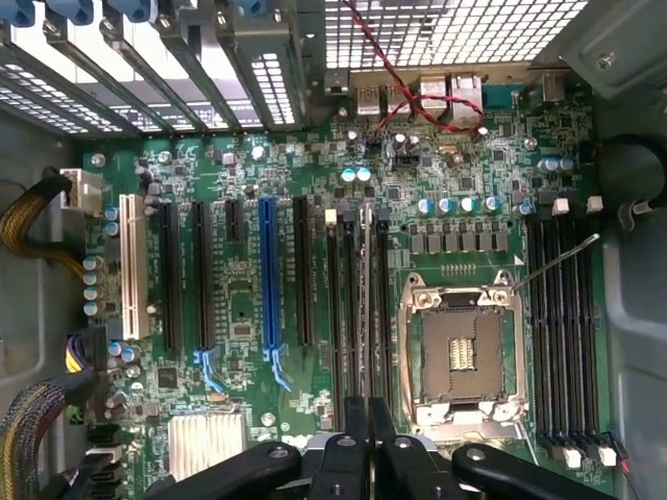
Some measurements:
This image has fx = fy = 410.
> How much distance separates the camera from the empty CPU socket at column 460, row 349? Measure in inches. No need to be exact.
Roughly 10 inches.
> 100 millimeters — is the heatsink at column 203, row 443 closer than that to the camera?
no
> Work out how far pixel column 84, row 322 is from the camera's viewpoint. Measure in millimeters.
Depth: 256 millimeters.
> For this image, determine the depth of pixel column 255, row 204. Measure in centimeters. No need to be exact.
Estimated at 26 centimeters.
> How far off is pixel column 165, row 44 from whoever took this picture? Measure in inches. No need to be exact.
It's 6 inches away.
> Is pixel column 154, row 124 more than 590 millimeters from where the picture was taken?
no
